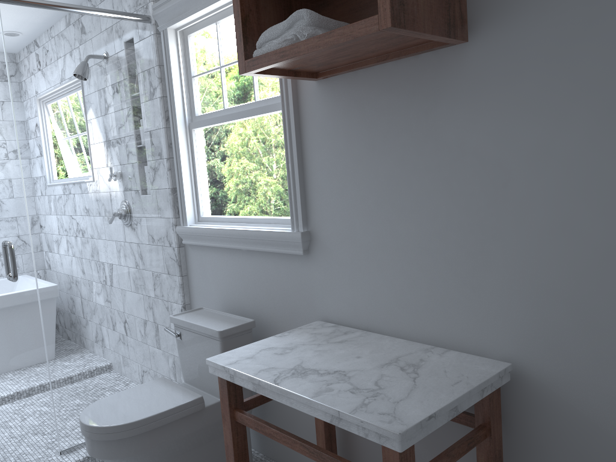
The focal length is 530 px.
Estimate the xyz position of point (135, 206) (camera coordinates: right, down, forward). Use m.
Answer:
(-1.84, -0.26, 5.67)

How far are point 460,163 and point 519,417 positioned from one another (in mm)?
782

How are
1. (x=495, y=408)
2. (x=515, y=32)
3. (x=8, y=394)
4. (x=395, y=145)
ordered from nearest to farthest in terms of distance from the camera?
(x=515, y=32) < (x=495, y=408) < (x=395, y=145) < (x=8, y=394)

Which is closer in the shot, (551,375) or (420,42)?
(551,375)

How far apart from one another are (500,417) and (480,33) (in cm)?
112

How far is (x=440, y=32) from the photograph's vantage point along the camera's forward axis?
1455mm

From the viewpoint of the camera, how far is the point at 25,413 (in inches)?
177

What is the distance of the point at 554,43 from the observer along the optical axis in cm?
138

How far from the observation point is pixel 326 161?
2042 millimetres

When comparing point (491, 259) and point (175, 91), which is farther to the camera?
point (175, 91)

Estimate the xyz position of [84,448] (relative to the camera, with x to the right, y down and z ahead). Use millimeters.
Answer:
(-1095, 1066, 2615)

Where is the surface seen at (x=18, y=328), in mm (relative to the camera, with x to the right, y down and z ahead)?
(-2809, 942, 5173)

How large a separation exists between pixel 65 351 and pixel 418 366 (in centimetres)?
503

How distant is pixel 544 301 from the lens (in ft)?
4.89

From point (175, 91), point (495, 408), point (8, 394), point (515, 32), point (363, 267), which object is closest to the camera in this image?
point (515, 32)

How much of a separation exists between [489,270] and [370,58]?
0.79 m

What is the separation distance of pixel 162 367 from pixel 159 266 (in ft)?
3.29

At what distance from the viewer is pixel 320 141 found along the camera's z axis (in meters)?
2.05

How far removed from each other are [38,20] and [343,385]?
6.77 metres

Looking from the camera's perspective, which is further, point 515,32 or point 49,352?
point 49,352

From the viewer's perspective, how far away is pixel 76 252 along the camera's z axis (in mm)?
5864

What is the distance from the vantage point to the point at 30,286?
225 inches

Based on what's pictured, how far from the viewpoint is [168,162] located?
9.40 ft
